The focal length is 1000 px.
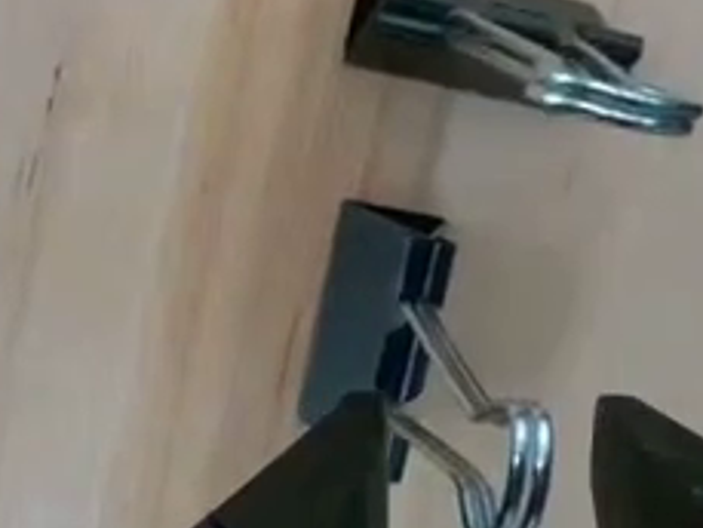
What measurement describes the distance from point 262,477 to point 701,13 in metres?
0.10

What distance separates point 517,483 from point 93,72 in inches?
3.01

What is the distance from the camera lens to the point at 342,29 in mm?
136

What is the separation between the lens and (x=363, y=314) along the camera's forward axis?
0.14 m

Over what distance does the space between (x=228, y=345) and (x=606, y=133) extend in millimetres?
64

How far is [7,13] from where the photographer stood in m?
0.13

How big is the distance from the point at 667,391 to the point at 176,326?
0.08 meters

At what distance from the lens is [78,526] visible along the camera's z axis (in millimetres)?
148

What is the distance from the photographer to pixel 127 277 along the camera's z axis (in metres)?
0.14

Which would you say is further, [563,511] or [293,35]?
[563,511]

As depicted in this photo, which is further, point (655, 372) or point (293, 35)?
point (655, 372)

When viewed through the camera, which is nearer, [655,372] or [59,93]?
[59,93]

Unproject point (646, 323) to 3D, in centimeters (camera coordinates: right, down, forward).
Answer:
(4.7, 1.0, 15.6)

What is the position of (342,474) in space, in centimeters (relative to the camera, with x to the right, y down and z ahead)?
(-0.1, 1.8, 8.3)

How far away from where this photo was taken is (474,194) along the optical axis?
0.15 meters

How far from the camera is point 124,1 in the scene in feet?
0.43

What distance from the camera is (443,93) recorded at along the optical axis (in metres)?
0.14

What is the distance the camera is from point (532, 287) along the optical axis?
15.1cm

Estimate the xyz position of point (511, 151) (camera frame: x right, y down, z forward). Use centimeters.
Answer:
(2.4, -1.6, 14.5)

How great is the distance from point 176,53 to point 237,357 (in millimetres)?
44

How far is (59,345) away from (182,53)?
44 millimetres
